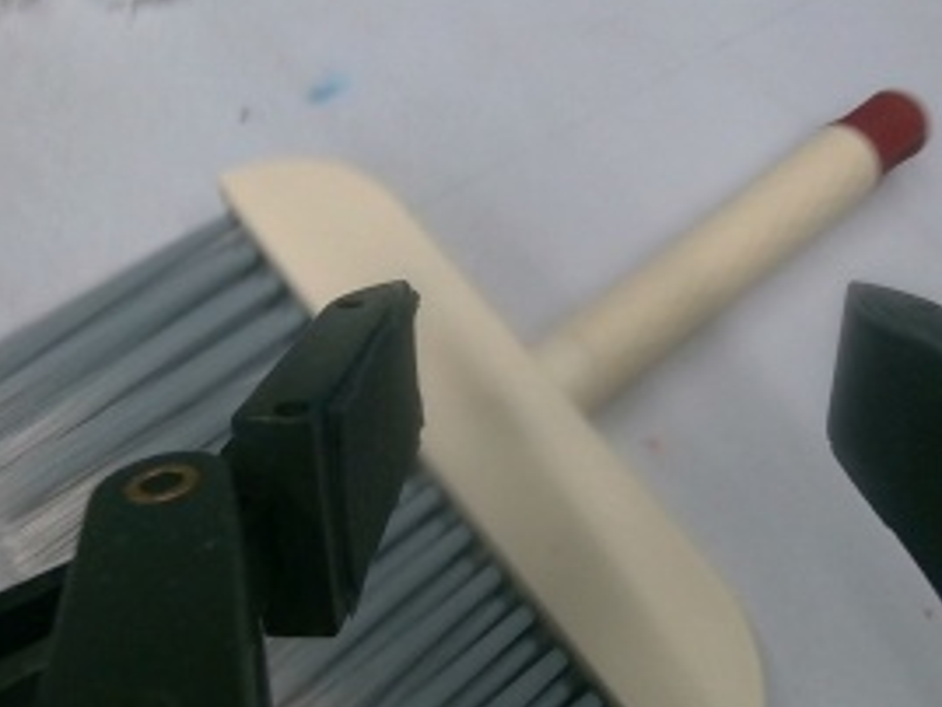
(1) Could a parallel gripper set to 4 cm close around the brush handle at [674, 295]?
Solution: yes
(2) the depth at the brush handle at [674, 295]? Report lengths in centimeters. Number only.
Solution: 18.8
